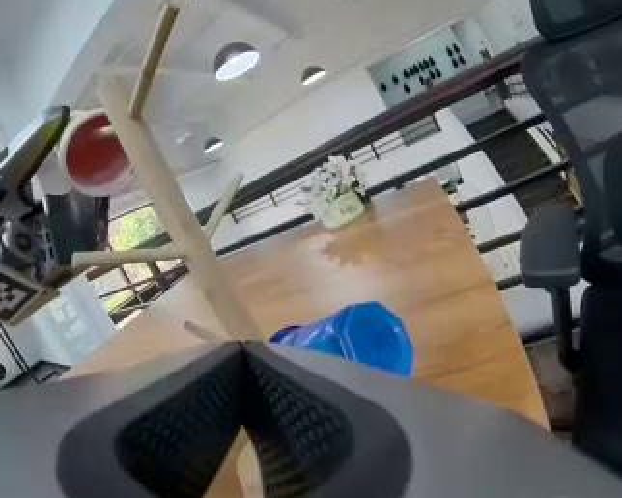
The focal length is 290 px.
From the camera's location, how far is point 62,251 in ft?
0.62

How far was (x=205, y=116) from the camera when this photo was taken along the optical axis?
607.6 cm

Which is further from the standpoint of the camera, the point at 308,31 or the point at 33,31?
the point at 308,31

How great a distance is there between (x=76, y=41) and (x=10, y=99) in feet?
3.60

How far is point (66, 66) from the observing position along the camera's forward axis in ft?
3.65

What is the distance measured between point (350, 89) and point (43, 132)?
675.2 cm

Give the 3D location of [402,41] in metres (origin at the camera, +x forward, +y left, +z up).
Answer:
(5.152, -2.103, 4.218)

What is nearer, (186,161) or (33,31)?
(33,31)

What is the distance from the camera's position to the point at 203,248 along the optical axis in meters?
0.18

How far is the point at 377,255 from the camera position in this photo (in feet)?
1.88

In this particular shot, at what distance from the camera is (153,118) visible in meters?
4.77

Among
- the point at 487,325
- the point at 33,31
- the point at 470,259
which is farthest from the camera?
the point at 33,31

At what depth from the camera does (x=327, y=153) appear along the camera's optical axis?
3.446ft

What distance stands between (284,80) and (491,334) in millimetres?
6788

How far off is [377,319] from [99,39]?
1.88m

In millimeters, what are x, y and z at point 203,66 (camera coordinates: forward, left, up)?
(4507, 1934, 3422)

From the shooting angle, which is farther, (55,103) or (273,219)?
(273,219)

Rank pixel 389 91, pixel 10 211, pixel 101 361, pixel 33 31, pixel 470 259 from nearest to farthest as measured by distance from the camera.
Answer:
pixel 10 211 → pixel 470 259 → pixel 101 361 → pixel 33 31 → pixel 389 91

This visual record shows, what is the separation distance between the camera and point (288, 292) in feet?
1.96

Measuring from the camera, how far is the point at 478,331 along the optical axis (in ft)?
0.99

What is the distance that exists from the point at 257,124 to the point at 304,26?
2.53m

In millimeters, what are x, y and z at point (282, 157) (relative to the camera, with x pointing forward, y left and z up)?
(6658, 631, 2179)

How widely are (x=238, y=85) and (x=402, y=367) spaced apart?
7.04 meters
